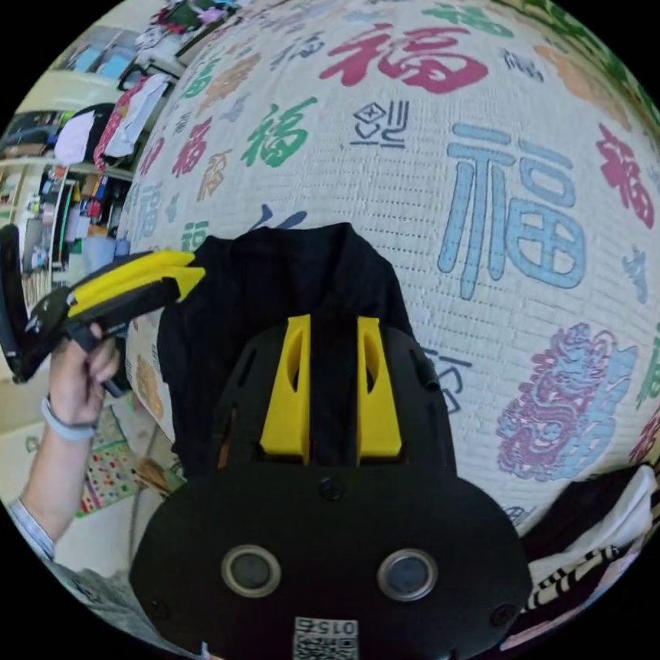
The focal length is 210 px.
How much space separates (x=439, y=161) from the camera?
14.0 cm

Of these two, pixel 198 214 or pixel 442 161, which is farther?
pixel 198 214

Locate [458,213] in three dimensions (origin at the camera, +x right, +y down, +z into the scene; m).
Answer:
(0.107, -0.096, 0.143)

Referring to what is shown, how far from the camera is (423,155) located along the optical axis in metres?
0.144

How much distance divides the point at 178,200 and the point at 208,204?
0.127m

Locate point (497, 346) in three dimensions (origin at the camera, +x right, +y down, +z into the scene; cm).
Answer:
(13.8, 1.5, 14.6)

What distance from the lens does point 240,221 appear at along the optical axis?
0.235 meters

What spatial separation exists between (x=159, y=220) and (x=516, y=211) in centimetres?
59.5

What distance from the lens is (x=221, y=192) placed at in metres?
0.248

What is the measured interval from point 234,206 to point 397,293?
0.763 feet

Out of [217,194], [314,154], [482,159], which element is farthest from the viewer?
[217,194]

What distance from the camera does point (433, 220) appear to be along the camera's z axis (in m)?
0.153

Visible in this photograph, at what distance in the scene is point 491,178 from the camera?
12.5 centimetres

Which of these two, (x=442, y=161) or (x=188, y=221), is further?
(x=188, y=221)

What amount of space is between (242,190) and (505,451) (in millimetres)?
420

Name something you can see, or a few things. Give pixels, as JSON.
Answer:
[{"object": "black short sleeve", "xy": [272, 287]}]

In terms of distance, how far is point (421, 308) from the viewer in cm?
16.8

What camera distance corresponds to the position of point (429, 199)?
0.151m
